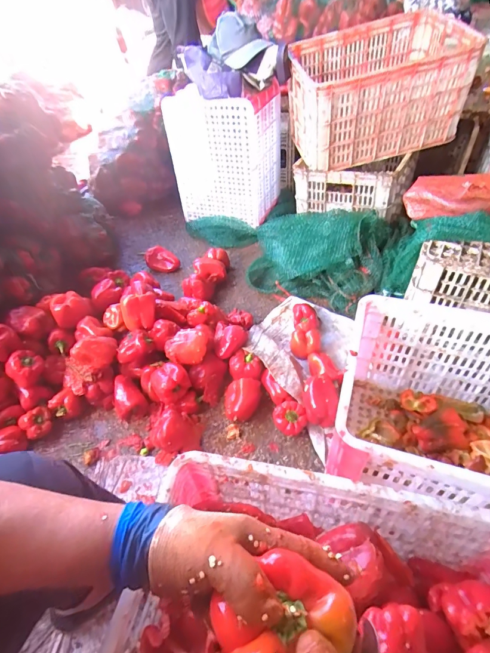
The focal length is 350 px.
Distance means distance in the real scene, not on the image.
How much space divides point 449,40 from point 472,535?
1506 mm

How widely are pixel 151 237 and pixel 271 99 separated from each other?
0.715m

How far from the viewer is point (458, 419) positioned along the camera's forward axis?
0.794m

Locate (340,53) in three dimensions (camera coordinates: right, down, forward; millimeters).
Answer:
(343, -986, 1266)

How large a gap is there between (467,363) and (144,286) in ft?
2.768

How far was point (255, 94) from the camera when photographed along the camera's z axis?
3.956 ft

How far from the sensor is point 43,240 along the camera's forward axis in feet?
3.711

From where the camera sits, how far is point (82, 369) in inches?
35.10

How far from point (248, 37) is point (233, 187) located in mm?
478

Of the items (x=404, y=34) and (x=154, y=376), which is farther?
(x=404, y=34)

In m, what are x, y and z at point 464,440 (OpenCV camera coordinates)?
(0.466, 0.242, 0.768)

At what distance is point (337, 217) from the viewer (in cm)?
112.7

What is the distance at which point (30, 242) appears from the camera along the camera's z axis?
3.507ft

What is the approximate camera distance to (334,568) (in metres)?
0.284

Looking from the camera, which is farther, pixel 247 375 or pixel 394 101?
pixel 394 101

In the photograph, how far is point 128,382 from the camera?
0.910 meters

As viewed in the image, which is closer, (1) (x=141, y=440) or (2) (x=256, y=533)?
(2) (x=256, y=533)

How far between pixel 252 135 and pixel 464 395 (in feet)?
3.393

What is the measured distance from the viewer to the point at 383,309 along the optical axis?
2.488 ft

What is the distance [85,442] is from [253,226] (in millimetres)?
1003

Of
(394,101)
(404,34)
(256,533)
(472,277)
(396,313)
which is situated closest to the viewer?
(256,533)

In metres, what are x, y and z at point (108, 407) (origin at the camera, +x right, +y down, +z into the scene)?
(-0.354, 0.210, 0.915)

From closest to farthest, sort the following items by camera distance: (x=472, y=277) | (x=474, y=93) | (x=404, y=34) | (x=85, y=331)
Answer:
(x=472, y=277) < (x=85, y=331) < (x=404, y=34) < (x=474, y=93)
